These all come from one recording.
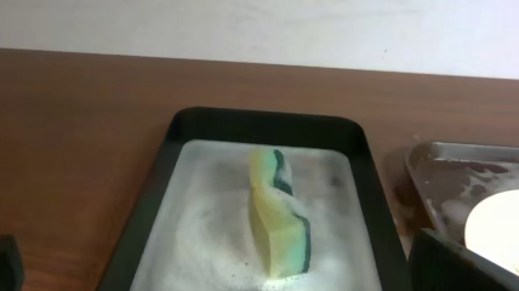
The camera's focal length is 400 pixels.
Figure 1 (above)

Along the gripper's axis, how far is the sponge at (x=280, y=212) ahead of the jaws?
Still 138mm.
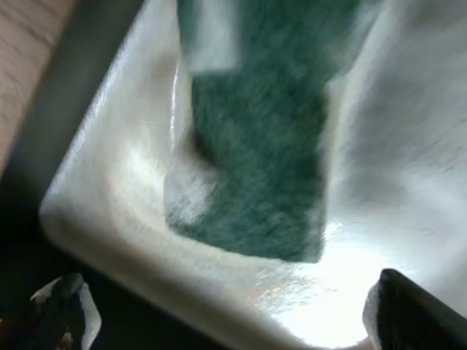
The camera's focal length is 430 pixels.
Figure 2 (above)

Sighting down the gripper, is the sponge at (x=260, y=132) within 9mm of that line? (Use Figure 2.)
Nope
